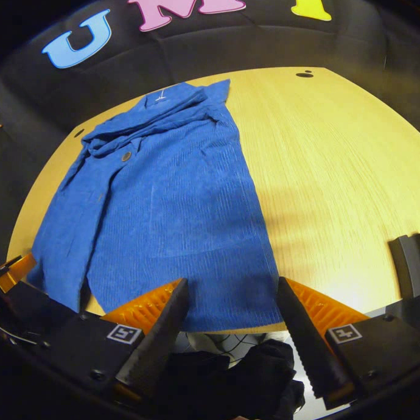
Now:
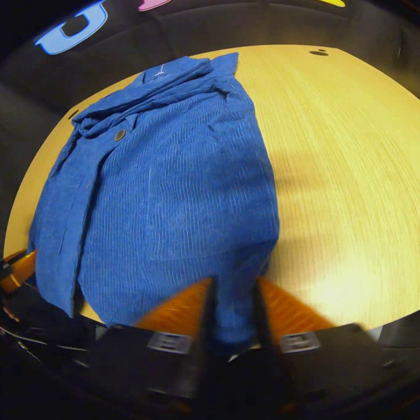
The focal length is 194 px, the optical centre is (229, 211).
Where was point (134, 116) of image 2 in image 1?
[138, 140]
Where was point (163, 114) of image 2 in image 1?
[163, 139]
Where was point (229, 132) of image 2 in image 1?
[217, 156]
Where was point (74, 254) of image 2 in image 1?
[86, 254]
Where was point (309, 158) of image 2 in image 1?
[282, 175]
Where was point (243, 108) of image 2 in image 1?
[229, 135]
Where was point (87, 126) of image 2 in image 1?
[96, 146]
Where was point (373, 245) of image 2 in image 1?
[337, 243]
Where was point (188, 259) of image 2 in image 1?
[182, 256]
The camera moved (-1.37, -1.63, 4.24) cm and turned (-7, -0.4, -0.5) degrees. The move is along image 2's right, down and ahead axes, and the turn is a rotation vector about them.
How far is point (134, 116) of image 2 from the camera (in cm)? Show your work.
Match in image 1: (138, 140)
Lens distortion: too large to triangulate
Depth ≈ 25.2 cm
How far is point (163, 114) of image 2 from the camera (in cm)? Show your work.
Match in image 1: (163, 139)
Lens distortion: too large to triangulate
Depth ≈ 22.7 cm
